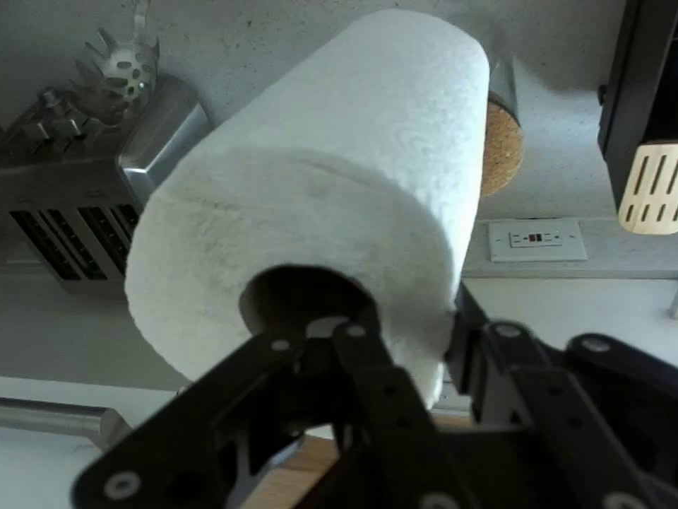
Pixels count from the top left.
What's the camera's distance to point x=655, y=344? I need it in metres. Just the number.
0.658
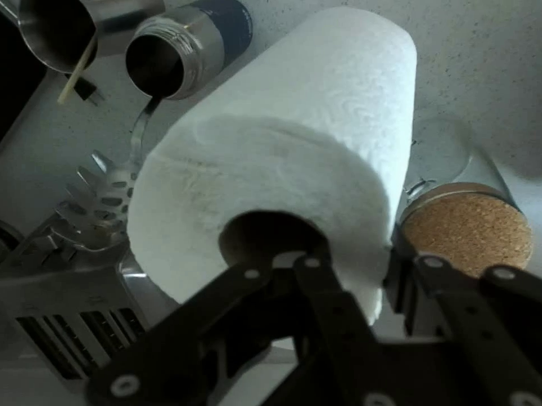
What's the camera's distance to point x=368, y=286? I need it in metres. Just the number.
0.156
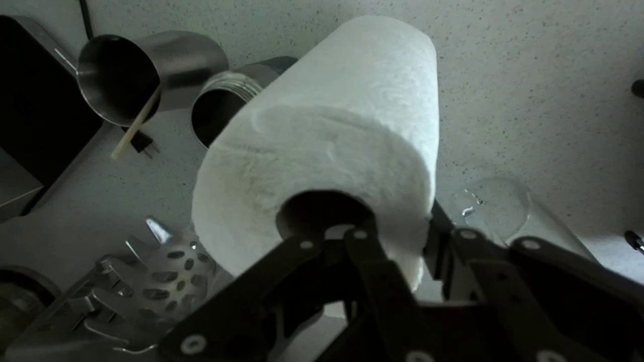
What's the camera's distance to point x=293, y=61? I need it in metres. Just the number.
0.431
